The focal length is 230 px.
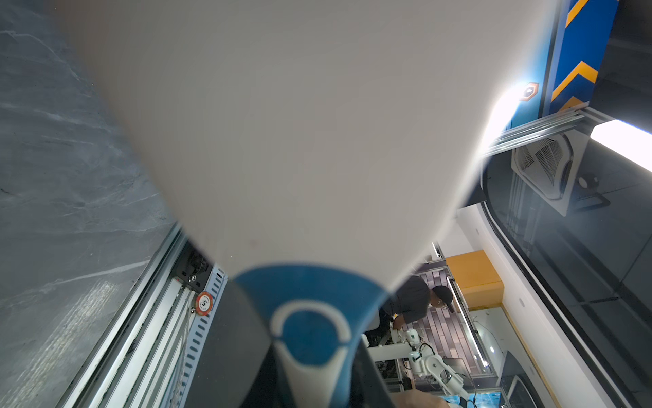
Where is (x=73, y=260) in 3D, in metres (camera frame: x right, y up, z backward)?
(-0.296, -0.068, -0.274)

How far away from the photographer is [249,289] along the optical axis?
5.6 centimetres

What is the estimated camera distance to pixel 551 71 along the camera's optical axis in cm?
55.3

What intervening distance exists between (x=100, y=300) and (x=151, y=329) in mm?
80

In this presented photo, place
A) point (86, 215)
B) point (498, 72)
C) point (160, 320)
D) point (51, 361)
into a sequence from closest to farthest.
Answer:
point (498, 72) < point (51, 361) < point (86, 215) < point (160, 320)

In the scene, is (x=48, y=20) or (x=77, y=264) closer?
(x=77, y=264)

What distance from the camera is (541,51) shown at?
1.753 feet

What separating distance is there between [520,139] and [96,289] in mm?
946

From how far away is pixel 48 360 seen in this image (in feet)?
0.774

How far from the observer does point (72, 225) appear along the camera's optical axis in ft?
0.929

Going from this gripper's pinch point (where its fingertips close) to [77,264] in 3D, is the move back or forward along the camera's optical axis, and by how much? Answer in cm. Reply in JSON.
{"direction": "forward", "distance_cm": 18.3}

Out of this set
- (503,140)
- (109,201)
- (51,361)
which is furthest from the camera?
(503,140)

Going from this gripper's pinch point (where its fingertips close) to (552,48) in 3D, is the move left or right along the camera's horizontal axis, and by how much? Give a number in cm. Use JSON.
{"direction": "right", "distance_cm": 54.2}

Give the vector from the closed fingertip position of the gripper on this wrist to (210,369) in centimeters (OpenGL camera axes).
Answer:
(-19.1, -22.7, -30.6)

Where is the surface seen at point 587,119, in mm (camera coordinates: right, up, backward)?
(682, 191, -576)

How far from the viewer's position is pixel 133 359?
1.001 ft

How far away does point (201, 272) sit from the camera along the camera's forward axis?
1.423 ft

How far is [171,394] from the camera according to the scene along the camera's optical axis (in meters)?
0.332

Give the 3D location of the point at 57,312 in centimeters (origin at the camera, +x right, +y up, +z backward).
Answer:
(-28.8, -11.6, -25.1)

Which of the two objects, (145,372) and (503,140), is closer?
(145,372)

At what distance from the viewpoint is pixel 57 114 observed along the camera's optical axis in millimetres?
298

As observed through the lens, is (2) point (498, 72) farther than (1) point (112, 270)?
No

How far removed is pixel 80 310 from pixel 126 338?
0.216 ft

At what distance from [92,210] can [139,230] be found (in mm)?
63

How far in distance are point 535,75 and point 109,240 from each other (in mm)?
928

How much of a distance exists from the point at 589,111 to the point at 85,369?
1.076m

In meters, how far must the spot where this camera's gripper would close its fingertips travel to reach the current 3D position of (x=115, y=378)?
0.352
